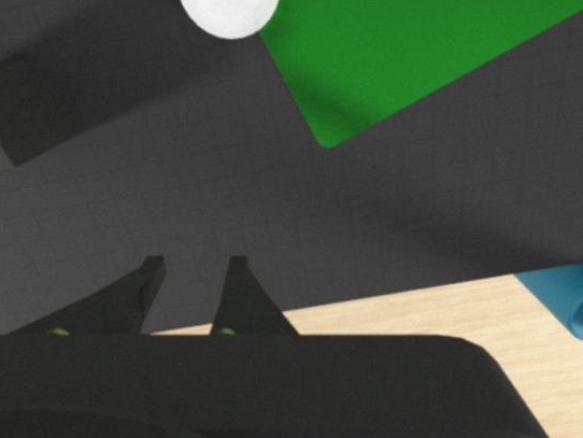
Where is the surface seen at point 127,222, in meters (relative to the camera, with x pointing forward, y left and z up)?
(0.349, 0.156, -0.003)

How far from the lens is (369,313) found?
128.5 cm

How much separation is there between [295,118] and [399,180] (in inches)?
4.38

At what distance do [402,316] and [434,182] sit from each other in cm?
105.4

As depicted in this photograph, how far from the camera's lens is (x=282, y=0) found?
0.893 feet

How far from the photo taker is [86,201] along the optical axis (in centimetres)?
33.8

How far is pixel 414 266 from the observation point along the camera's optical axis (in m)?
0.386

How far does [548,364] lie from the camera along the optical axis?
4.700 ft

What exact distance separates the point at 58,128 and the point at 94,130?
0.028 meters

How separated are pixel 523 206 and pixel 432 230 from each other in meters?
0.086

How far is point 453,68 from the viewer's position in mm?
299

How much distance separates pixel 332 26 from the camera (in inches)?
11.08

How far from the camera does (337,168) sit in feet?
1.097

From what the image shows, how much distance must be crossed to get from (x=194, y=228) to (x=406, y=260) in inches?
8.45

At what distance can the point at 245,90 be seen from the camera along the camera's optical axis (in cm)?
30.1

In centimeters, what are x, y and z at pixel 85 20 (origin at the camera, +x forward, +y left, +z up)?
(27.3, 15.4, 14.8)

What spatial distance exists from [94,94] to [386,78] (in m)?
0.237

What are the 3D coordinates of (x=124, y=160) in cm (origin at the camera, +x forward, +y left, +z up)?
(32.2, 14.7, 5.1)
